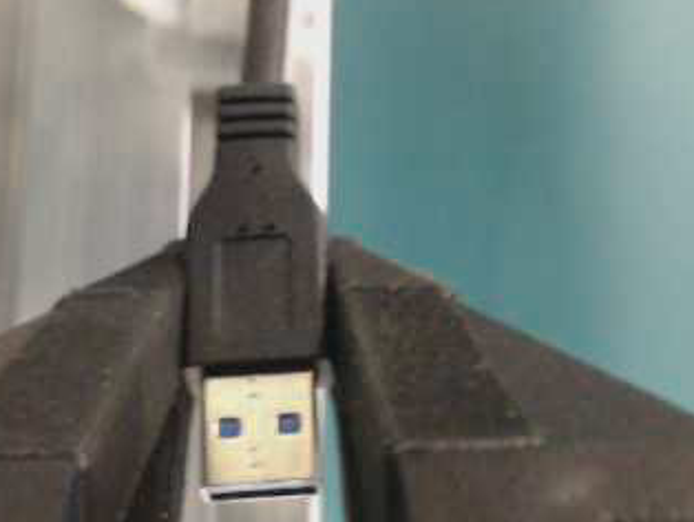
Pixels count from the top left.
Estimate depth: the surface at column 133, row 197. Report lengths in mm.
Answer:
193 millimeters
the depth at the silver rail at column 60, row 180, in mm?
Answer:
193 millimeters
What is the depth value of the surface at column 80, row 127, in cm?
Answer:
19.5 centimeters
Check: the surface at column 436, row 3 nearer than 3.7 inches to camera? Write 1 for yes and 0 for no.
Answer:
0
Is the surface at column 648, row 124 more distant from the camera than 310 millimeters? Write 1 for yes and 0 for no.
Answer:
0
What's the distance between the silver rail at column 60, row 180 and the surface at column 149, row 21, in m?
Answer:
0.025 meters
